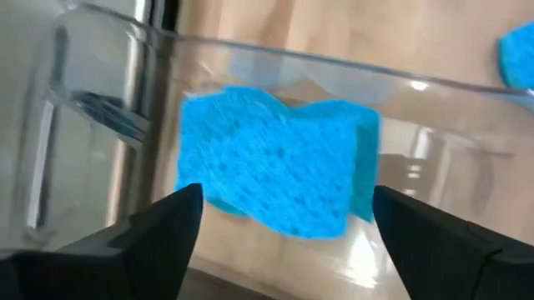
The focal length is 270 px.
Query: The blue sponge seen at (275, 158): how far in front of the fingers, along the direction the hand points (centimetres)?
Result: 4.8 centimetres.
